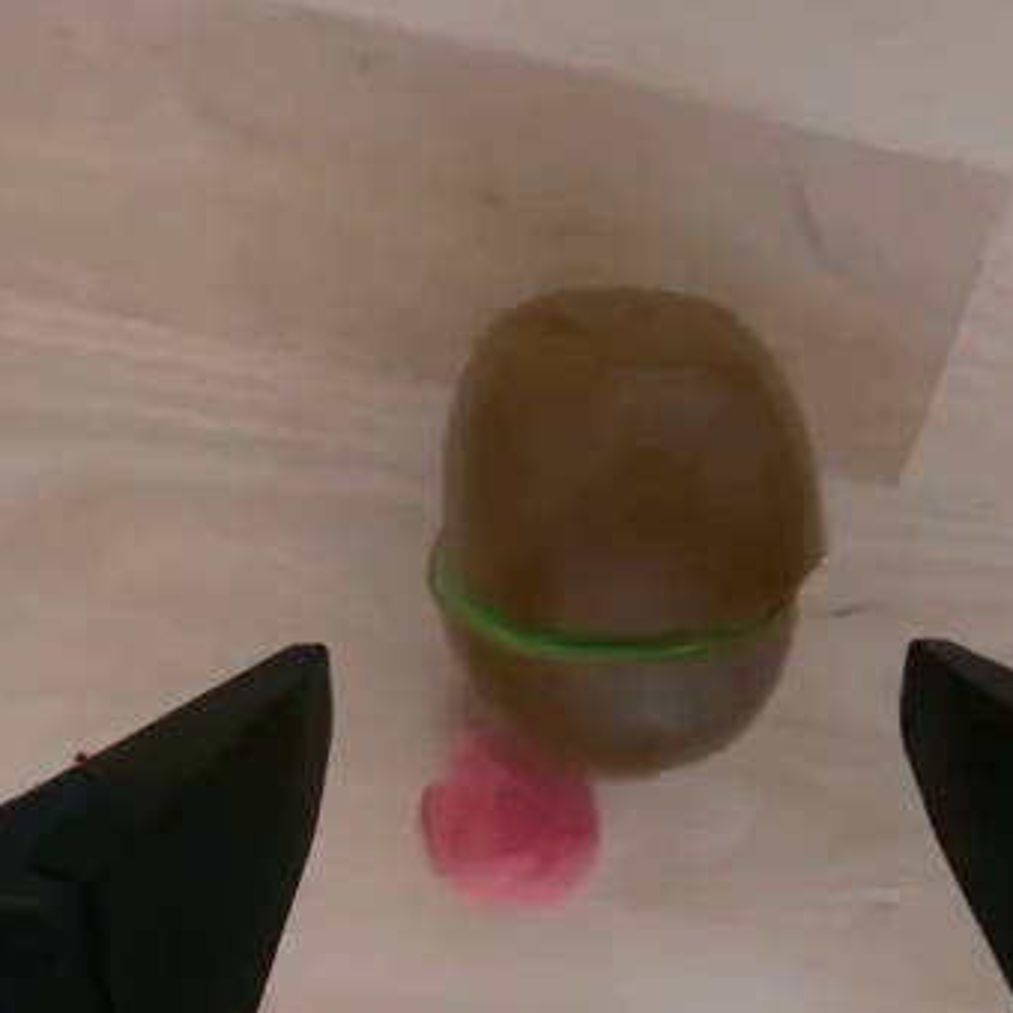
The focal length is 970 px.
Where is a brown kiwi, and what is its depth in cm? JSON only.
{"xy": [620, 527], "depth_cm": 11.0}
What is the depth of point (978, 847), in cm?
9.0
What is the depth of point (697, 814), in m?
0.179
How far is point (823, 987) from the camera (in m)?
0.194
